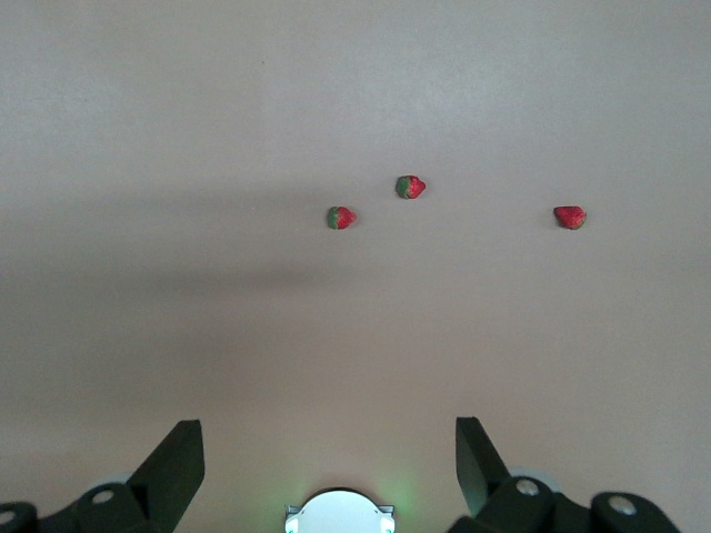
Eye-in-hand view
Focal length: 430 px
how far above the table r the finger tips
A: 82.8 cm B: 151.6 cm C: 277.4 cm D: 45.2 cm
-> D
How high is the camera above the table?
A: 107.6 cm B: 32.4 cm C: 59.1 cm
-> C
